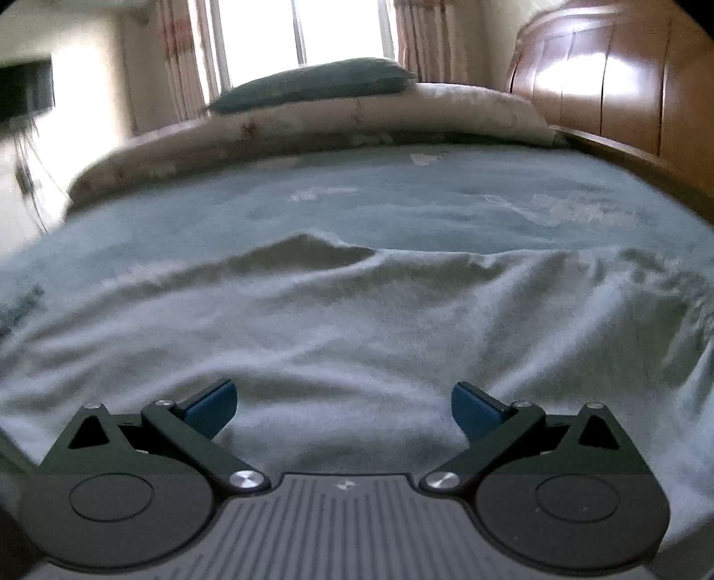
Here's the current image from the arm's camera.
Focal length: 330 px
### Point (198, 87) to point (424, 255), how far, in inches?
106.2

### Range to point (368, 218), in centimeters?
36.1

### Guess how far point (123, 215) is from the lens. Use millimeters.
639

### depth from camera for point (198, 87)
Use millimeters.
1989

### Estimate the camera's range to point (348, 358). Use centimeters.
17.4

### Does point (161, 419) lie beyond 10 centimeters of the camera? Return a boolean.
false

